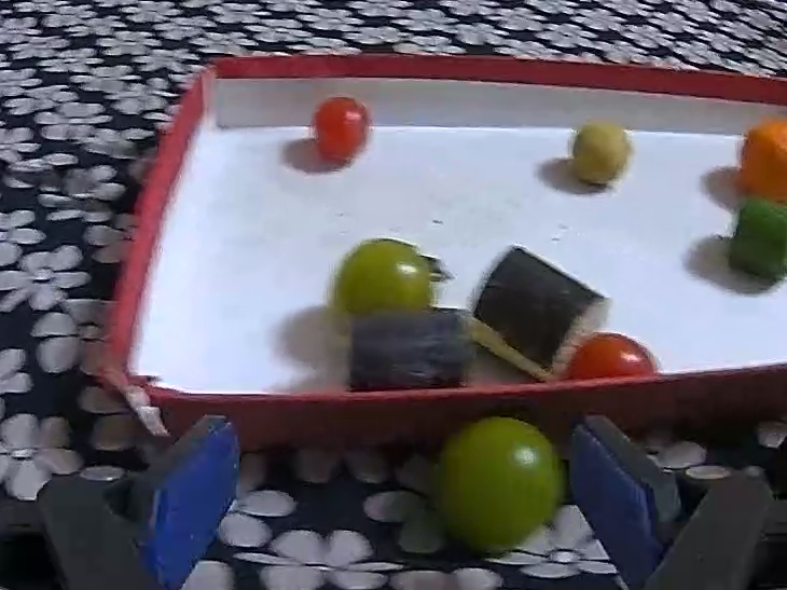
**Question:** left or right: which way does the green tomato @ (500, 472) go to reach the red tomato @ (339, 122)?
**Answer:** left

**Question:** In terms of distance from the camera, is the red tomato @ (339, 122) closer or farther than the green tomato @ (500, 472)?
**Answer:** farther

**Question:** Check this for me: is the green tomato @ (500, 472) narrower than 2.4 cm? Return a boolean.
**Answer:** false

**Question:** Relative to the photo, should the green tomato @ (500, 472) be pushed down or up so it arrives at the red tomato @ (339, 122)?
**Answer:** up

